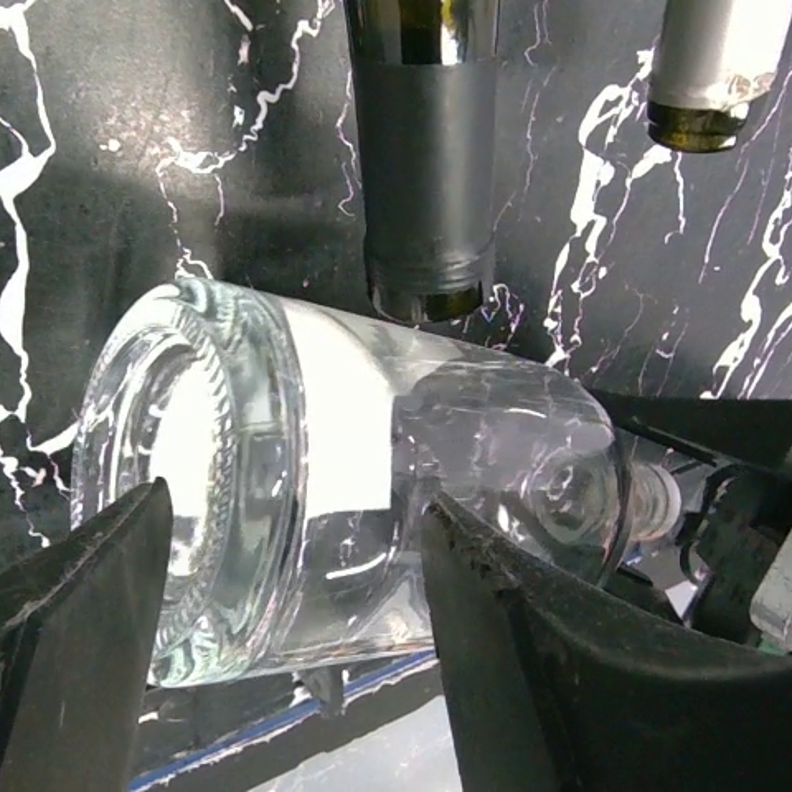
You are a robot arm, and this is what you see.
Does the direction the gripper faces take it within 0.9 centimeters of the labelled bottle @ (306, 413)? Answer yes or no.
no
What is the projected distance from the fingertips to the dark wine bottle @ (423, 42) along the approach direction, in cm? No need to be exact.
5 centimeters
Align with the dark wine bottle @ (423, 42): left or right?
right
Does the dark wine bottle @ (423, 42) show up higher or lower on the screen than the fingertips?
higher
